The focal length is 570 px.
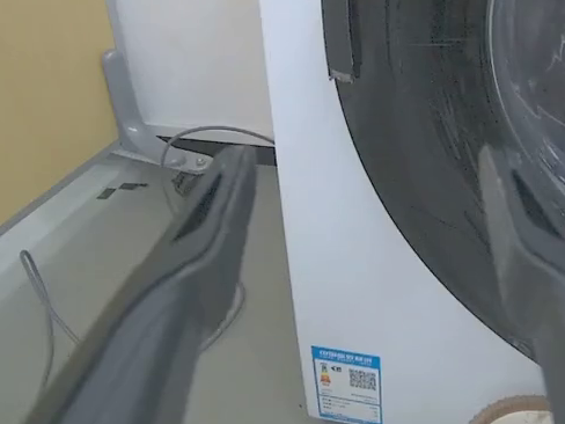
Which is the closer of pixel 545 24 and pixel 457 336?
pixel 545 24

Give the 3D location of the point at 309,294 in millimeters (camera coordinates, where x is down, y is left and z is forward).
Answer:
(74, -25, 537)

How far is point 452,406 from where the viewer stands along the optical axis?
561 millimetres

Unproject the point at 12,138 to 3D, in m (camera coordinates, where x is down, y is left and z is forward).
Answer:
(-0.115, 0.406, 0.923)

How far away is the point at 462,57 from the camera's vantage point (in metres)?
0.355

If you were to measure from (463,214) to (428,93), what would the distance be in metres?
0.091

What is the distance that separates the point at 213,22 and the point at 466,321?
729 mm

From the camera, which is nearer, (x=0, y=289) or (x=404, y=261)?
(x=404, y=261)

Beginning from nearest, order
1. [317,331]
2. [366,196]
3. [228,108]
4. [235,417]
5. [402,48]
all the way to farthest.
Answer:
1. [402,48]
2. [366,196]
3. [317,331]
4. [235,417]
5. [228,108]

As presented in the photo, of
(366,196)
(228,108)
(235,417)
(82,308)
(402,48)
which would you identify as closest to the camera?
(402,48)

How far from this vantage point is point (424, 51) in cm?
34.5

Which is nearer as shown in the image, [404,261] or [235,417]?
[404,261]

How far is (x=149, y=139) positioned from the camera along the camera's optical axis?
1.147 m

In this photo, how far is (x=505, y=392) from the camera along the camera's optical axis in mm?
524

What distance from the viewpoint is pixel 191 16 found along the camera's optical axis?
1.014m

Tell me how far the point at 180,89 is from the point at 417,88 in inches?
32.51

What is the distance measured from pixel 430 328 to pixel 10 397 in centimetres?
54.6

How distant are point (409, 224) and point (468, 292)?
0.237ft

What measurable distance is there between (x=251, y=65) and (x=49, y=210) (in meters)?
0.425

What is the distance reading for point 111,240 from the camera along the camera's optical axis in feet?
3.384

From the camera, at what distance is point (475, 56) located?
36.0 centimetres

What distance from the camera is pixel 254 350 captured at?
2.572 ft

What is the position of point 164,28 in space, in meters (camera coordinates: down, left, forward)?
(-0.335, 0.216, 1.048)
